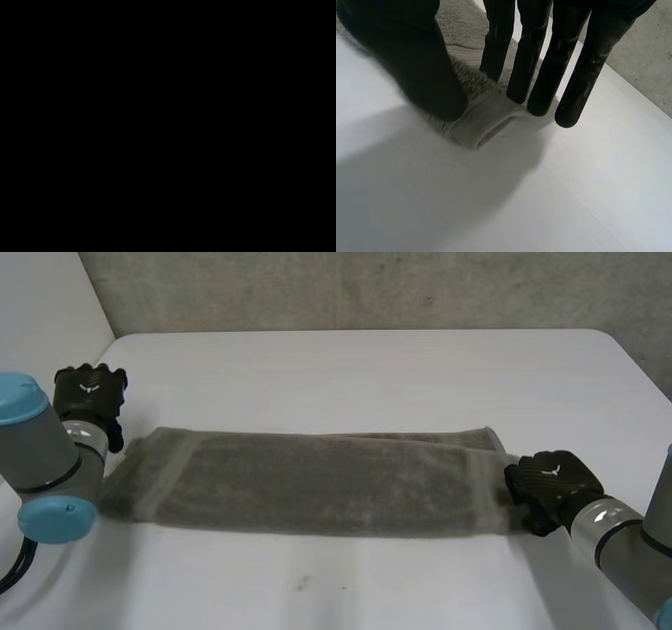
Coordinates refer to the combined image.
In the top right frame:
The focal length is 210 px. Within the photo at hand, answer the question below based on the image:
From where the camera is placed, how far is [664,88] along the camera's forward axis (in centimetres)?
54.0

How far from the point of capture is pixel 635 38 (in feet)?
1.770

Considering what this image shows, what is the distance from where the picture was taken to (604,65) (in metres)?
0.565

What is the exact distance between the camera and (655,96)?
1.826ft
